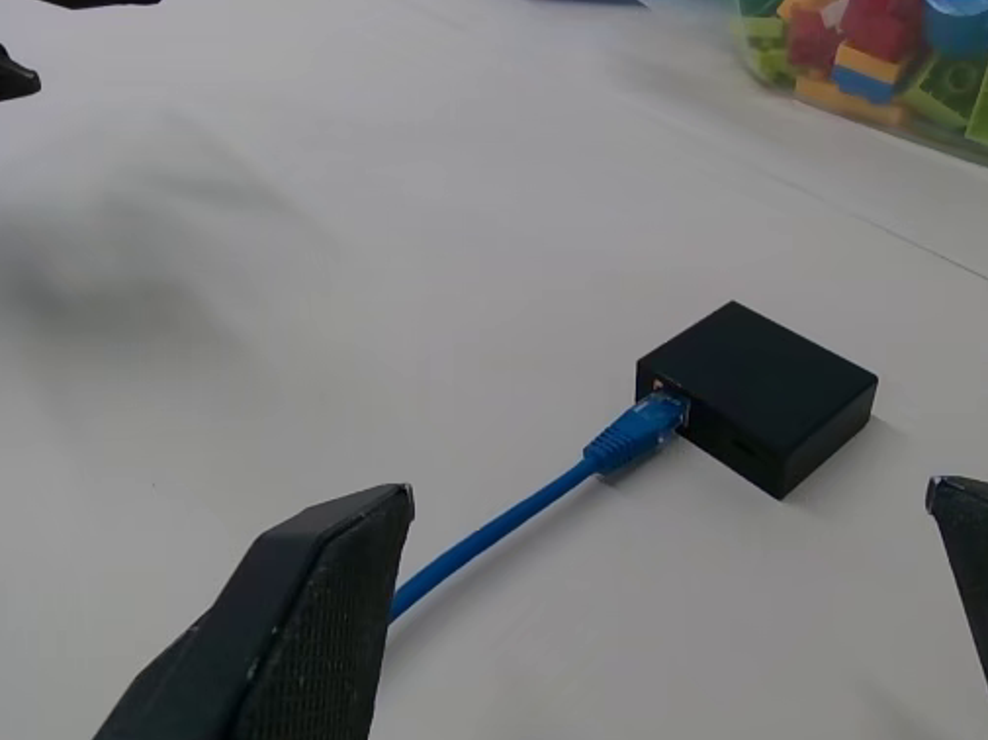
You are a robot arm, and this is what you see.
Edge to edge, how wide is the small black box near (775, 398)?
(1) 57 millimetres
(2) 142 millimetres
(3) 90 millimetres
1

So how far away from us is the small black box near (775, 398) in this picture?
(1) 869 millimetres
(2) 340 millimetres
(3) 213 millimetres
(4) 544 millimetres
3

